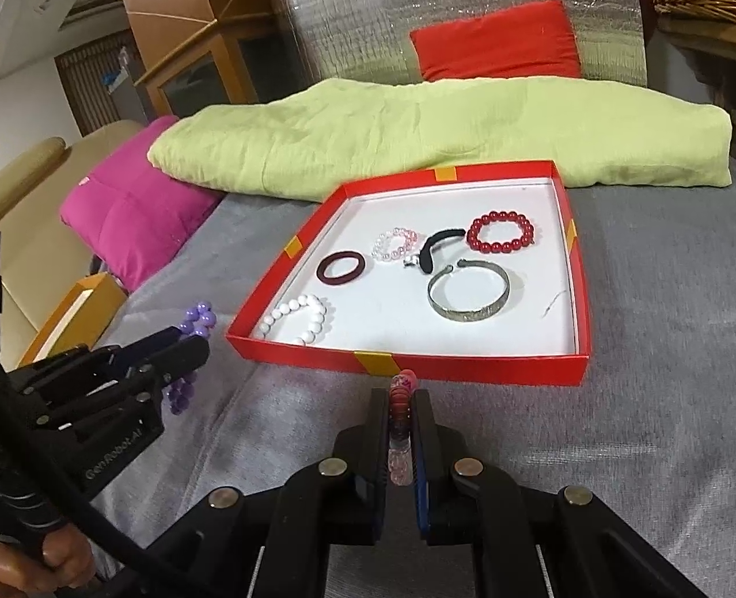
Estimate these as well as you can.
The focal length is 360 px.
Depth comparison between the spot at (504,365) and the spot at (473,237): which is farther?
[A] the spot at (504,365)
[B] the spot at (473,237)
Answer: B
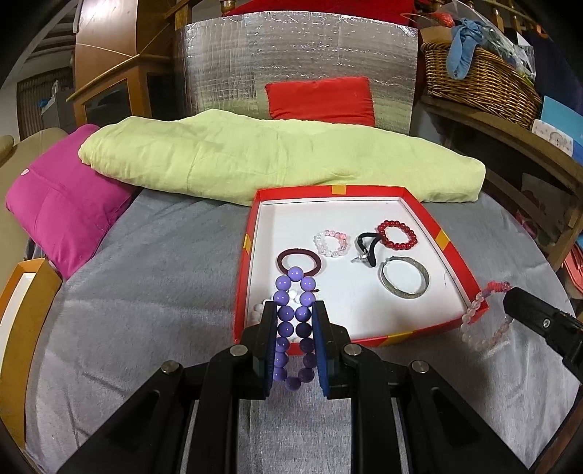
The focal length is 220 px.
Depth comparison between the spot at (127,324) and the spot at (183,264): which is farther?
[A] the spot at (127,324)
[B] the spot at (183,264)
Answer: B
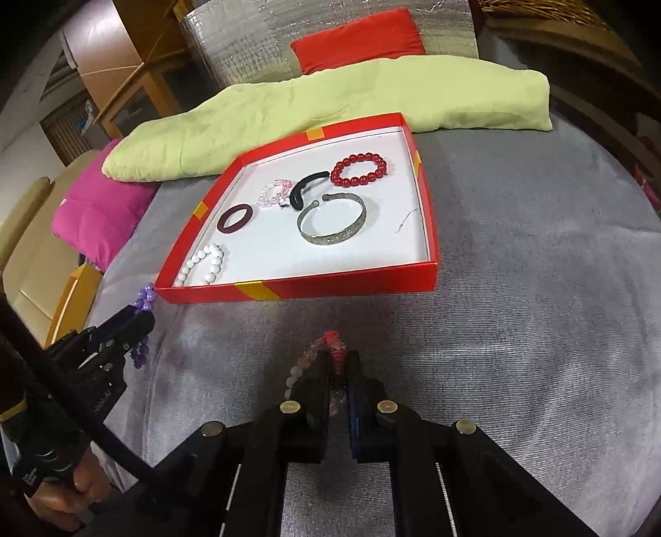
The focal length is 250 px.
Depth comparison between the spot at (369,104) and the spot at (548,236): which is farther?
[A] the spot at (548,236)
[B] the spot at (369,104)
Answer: B
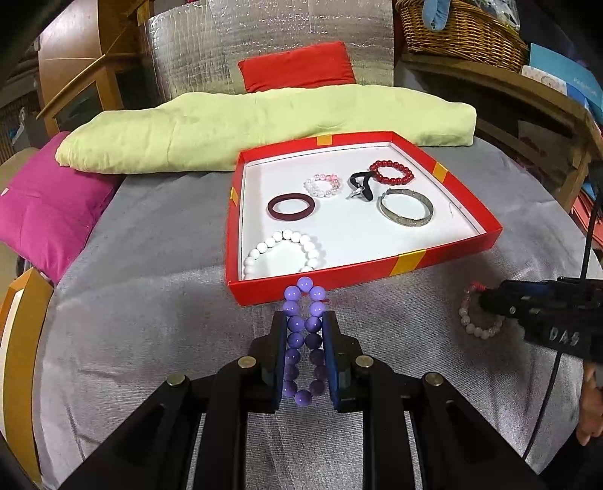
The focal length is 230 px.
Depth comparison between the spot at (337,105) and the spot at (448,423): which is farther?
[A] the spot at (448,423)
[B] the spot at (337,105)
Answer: B
